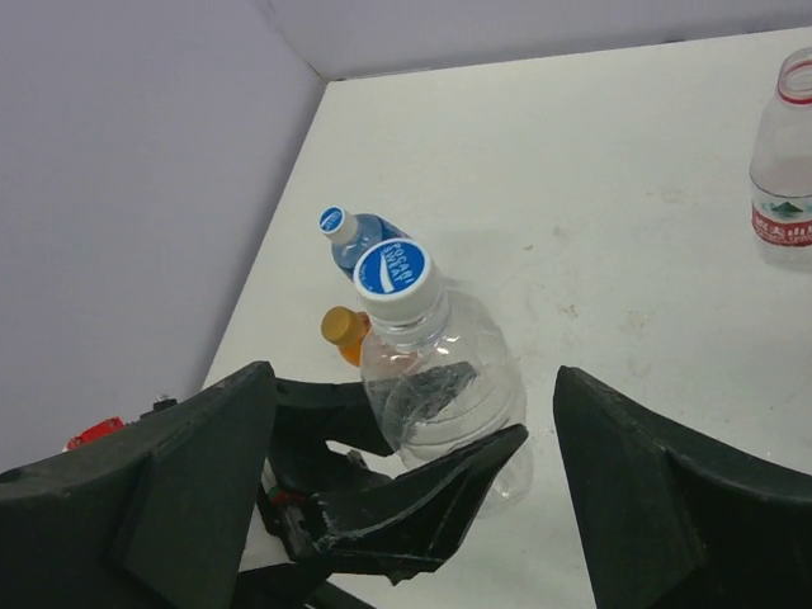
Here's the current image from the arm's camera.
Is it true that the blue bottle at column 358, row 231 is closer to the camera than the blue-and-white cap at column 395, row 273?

no

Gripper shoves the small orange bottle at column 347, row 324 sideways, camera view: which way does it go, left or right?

left

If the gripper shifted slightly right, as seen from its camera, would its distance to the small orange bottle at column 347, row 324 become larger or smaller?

larger

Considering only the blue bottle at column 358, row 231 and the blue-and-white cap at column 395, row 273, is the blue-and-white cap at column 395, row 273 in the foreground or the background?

the foreground

